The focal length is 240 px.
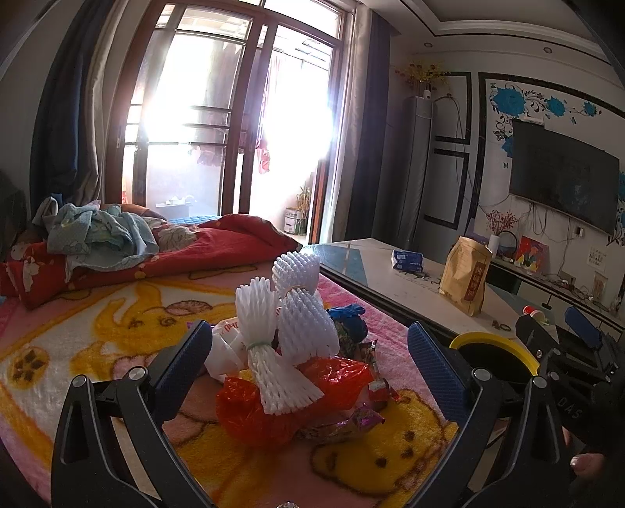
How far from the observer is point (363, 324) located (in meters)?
0.34

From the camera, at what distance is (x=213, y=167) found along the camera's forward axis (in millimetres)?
1511

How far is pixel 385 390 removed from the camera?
0.24m

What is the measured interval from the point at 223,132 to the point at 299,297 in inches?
64.83

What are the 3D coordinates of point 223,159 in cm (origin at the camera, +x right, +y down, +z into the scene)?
(-61.9, -68.3, 151.0)

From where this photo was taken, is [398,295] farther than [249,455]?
Yes

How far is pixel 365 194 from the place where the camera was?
206.7 centimetres

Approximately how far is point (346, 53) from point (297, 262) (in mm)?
2357

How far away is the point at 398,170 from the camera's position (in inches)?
85.36

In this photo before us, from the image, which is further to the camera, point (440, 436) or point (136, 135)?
point (136, 135)

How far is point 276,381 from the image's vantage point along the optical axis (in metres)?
0.18

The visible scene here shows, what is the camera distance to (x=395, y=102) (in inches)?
78.54

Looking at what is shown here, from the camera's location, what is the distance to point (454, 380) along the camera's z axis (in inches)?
2.50

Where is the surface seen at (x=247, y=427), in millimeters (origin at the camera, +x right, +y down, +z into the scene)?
(-52, 139, 154)

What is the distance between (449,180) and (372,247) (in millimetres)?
1474

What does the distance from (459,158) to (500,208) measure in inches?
26.35

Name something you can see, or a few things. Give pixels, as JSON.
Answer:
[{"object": "blanket", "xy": [97, 351]}, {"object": "white foam nets", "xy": [259, 318]}]

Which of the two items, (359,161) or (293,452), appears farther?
(359,161)
